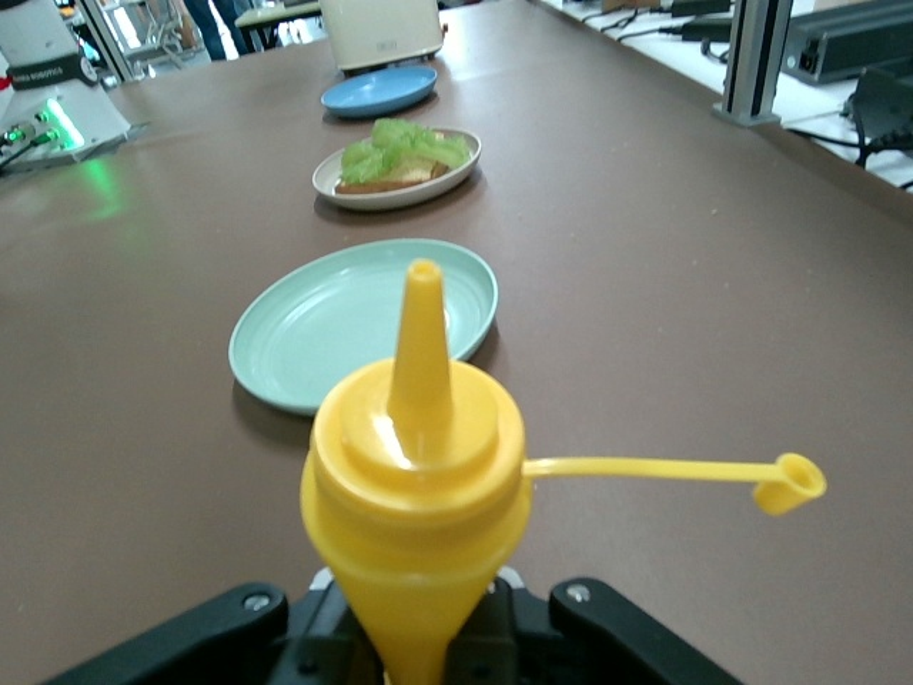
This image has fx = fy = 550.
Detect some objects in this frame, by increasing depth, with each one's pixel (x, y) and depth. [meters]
- light green plate: [335, 314], 0.442 m
- bread slice: [397, 179], 0.605 m
- green lettuce: [398, 144], 0.635 m
- white plate: [327, 174], 0.649 m
- blue plate: [381, 93], 0.947 m
- white toaster: [361, 33], 1.043 m

